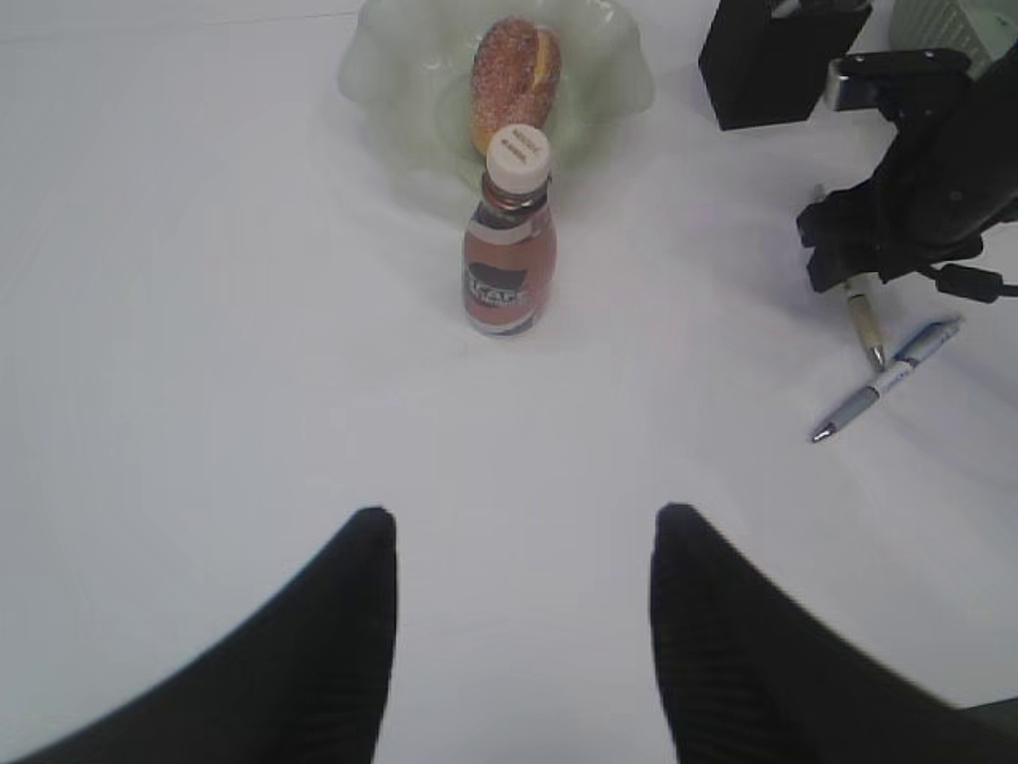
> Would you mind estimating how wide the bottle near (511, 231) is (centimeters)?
Best guess: 4.9 centimeters.
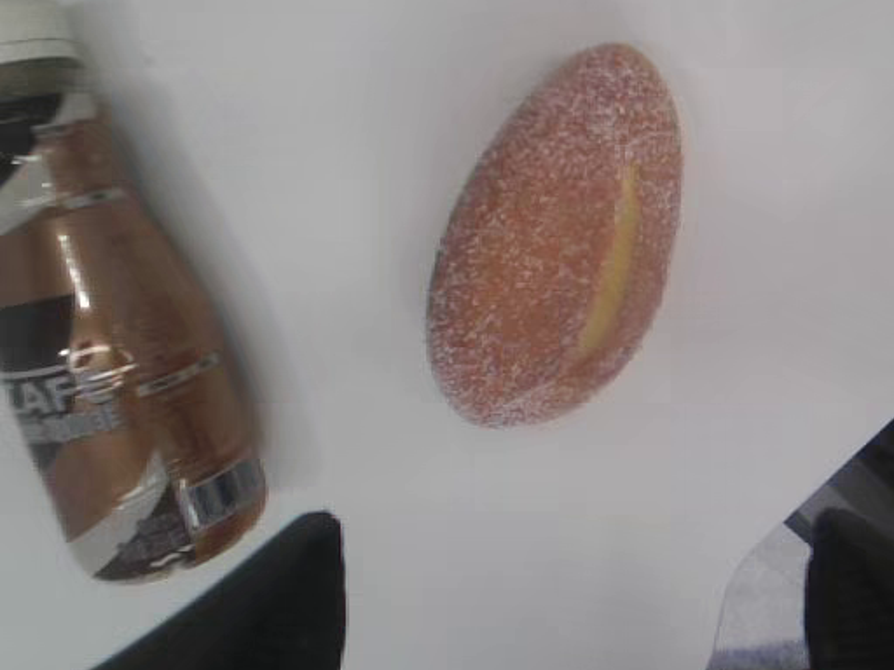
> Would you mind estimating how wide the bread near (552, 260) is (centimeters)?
Best guess: 5.7 centimeters.
